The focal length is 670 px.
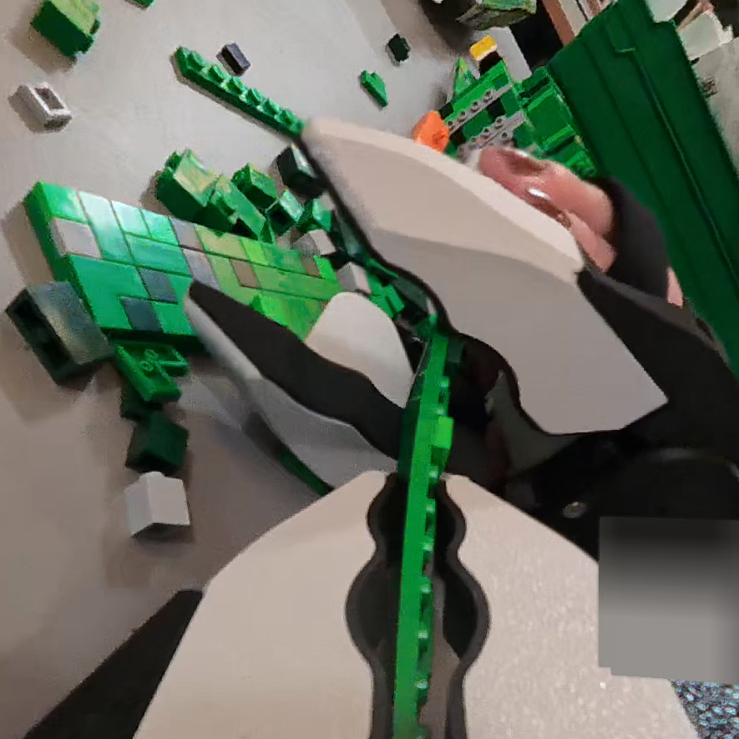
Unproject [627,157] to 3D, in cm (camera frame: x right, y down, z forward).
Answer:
(19.5, -14.9, 54.2)

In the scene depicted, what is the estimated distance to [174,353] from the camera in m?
0.157

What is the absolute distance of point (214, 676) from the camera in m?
0.076

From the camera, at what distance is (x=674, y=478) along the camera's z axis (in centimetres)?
16.0

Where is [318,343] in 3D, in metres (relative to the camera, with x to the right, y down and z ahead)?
(-0.013, -0.004, 0.182)

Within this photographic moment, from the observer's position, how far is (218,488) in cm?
15.2

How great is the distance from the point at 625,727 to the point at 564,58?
1.803ft

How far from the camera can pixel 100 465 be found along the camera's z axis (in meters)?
0.132

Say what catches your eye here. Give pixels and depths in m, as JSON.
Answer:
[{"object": "long green studded strip", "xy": [235, 88], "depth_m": 0.241}, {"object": "long green Lego plate", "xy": [422, 596], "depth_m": 0.106}, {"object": "green bin", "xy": [665, 179], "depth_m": 0.536}]

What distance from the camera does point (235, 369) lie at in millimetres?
151

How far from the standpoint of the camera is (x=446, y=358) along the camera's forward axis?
147mm

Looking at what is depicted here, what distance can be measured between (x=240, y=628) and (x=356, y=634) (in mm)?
15

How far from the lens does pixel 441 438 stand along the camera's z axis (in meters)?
0.128
